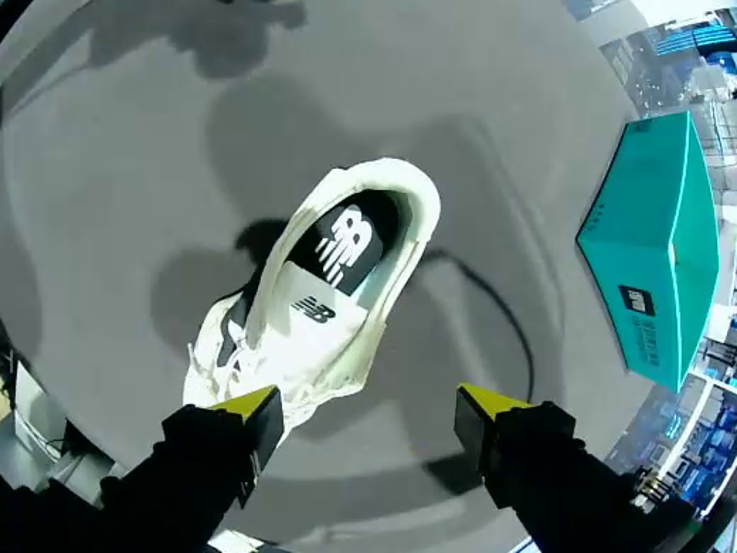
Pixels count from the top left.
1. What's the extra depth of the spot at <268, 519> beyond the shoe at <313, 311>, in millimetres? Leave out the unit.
112
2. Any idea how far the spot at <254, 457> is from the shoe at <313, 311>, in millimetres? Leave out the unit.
105
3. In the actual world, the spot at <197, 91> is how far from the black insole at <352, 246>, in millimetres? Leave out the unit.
207
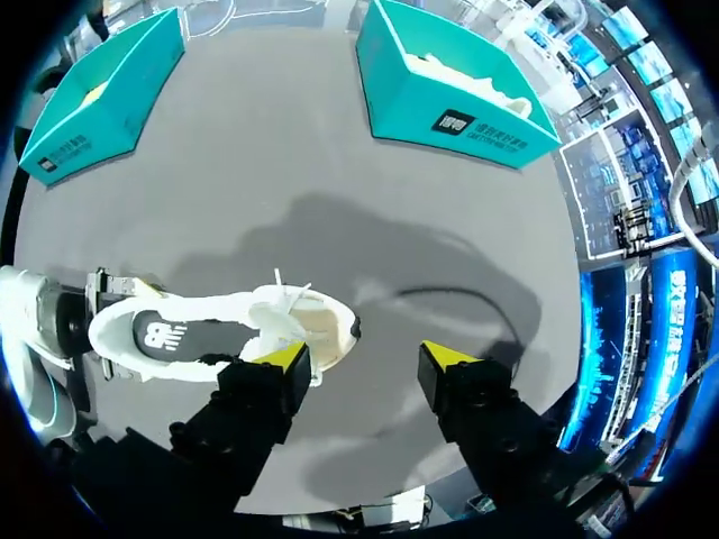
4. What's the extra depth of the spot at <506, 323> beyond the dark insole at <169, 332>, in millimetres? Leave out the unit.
178
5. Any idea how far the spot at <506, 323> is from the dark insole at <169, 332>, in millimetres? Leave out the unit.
501
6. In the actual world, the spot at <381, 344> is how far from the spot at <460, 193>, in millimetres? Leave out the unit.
272
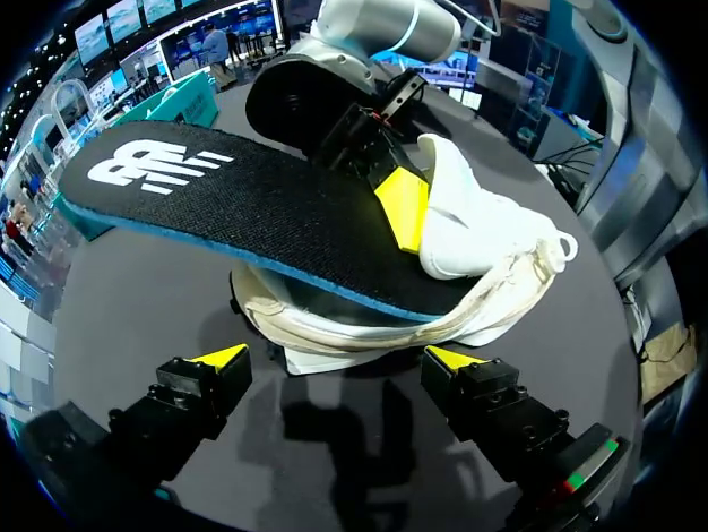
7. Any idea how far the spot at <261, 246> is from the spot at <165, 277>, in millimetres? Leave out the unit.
246
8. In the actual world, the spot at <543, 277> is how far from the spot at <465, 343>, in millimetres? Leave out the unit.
85
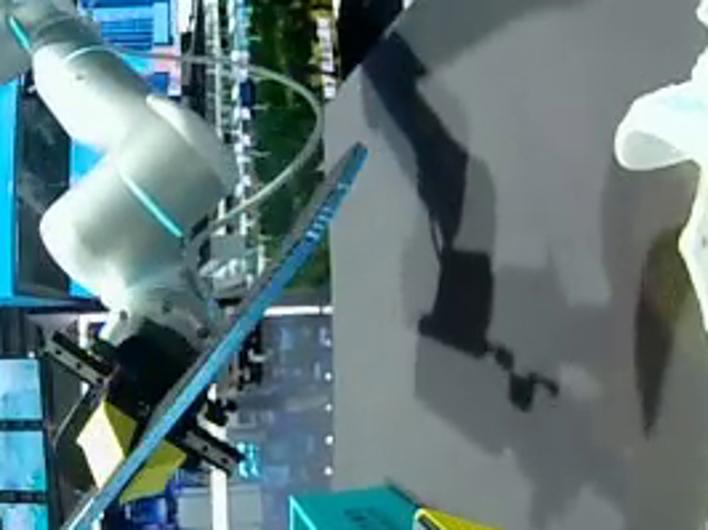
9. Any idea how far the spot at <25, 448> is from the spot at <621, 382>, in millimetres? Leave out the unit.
7092
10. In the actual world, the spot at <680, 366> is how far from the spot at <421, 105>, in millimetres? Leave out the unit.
430
